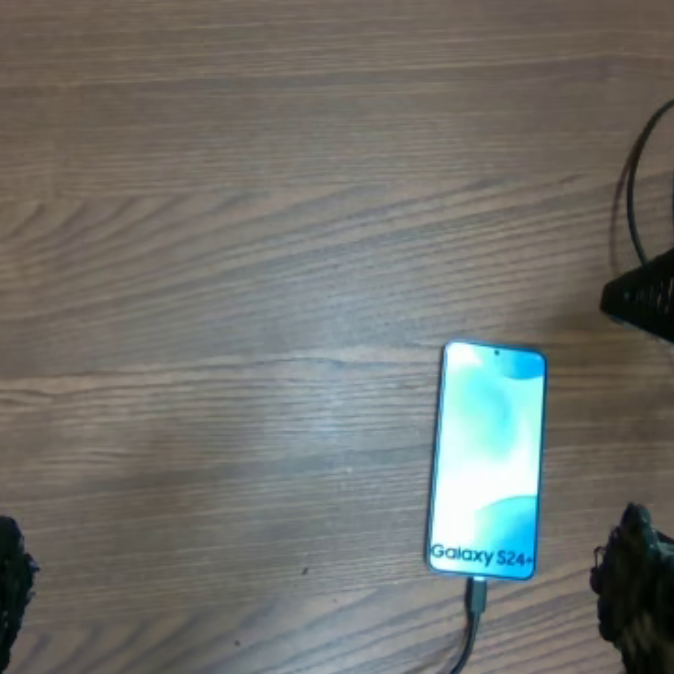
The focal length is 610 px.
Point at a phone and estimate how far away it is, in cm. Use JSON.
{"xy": [483, 515], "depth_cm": 41.3}
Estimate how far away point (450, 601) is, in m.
0.409
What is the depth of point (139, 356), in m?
0.413
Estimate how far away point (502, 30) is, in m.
0.489
